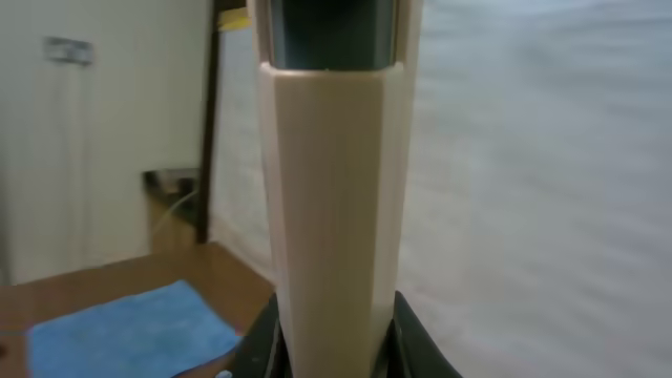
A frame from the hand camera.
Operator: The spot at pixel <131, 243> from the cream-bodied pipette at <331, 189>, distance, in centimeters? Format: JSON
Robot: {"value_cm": 198.2}
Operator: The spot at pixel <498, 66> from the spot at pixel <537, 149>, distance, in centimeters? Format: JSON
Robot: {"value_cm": 13.4}
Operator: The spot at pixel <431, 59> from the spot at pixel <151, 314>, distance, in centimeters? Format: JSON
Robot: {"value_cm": 76.6}
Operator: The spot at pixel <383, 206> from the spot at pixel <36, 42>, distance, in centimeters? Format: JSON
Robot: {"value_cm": 184.0}
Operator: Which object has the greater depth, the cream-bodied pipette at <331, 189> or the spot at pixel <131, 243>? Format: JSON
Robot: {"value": "spot at pixel <131, 243>"}
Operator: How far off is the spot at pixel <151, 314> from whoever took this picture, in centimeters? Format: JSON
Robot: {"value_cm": 74.9}
